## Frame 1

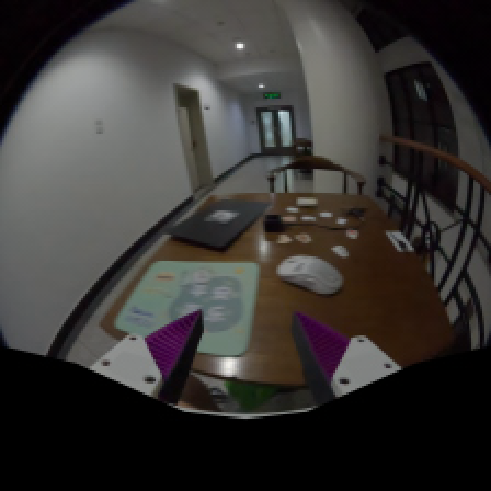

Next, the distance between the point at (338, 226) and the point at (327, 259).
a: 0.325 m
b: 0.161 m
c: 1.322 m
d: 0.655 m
b
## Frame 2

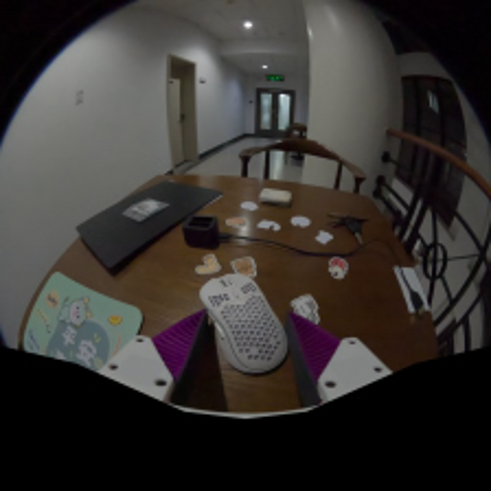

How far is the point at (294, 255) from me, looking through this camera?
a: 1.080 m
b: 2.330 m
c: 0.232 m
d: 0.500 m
d
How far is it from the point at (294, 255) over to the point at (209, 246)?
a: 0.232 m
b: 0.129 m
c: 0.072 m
a
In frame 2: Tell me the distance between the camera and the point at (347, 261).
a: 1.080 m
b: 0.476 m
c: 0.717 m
b
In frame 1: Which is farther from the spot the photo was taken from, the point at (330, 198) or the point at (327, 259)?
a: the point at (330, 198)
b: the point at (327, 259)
a
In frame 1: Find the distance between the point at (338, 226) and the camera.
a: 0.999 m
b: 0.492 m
b
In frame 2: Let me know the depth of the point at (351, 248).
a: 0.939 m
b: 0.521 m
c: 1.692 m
b
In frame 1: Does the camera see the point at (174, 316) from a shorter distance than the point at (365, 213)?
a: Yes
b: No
a
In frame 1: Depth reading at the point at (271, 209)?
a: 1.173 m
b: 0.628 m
b
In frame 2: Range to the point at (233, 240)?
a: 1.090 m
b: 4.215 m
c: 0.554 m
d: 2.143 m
c
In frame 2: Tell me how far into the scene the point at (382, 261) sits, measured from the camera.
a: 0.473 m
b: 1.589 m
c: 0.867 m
a
